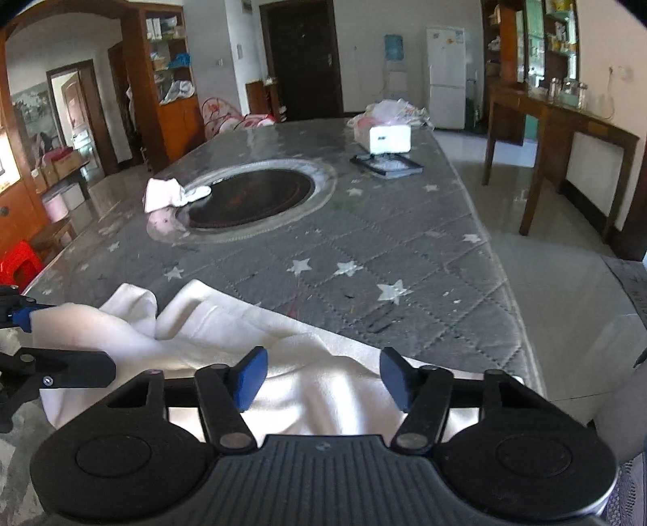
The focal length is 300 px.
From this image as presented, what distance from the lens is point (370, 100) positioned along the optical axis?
11.980 feet

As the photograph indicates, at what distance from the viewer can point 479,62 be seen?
110.99 inches

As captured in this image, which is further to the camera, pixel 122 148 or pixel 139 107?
pixel 122 148

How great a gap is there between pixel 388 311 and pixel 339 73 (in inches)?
173.03

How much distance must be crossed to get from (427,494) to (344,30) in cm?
459.1

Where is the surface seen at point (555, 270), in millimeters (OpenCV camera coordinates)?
(1187, -50, 1203)

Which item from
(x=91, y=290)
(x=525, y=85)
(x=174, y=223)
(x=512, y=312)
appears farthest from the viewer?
(x=525, y=85)

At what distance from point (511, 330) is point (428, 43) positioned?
393.2 cm

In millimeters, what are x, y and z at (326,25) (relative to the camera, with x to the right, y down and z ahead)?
(48, -3533, 3053)

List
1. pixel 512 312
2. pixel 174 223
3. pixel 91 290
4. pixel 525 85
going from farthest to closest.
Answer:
pixel 525 85 > pixel 174 223 > pixel 91 290 > pixel 512 312

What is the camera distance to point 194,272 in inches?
11.96

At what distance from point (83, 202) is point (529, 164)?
5281 millimetres

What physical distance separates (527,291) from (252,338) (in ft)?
4.392

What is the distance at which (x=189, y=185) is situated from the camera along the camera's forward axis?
53.7 cm

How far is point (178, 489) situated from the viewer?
0.038 meters

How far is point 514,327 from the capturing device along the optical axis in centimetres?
20.6

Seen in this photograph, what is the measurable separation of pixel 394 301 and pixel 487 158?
2195mm

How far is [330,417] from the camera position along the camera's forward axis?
5.88 inches

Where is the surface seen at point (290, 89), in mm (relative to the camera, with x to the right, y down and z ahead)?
(-484, -2800, 3768)

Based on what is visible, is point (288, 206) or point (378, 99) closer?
point (288, 206)

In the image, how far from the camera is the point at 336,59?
338.8 cm

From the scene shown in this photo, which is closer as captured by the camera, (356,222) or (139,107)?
(356,222)

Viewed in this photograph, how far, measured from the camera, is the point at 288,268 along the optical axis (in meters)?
0.292
